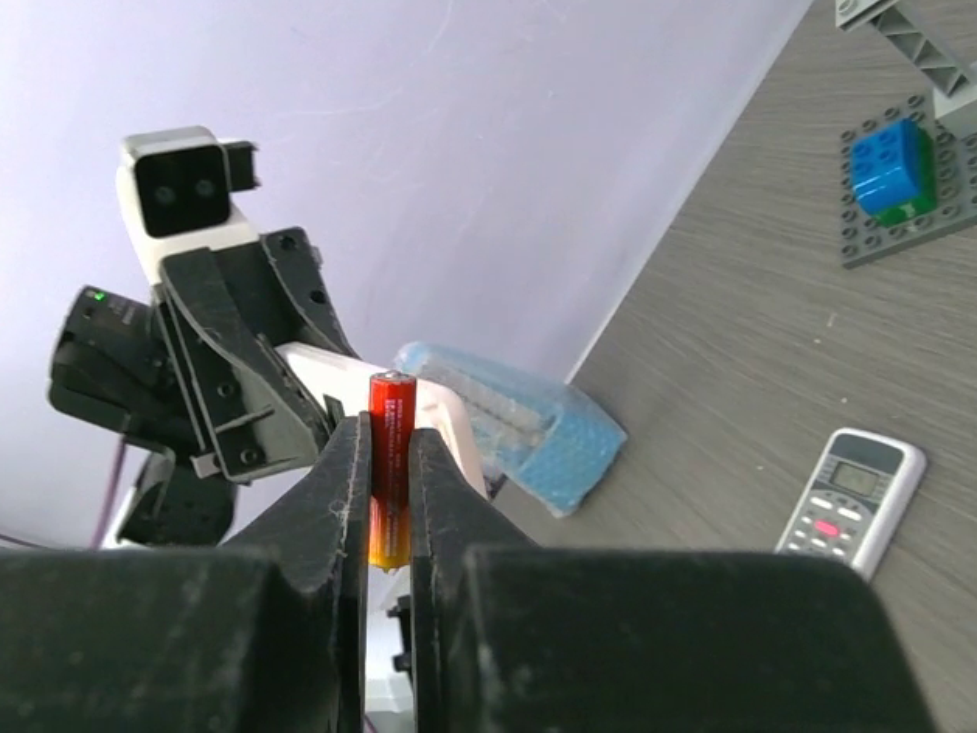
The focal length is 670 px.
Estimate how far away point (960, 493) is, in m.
0.368
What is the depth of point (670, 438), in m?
0.575
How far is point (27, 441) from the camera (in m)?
0.729
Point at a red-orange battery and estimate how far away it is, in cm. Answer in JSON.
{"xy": [390, 384], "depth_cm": 14.1}
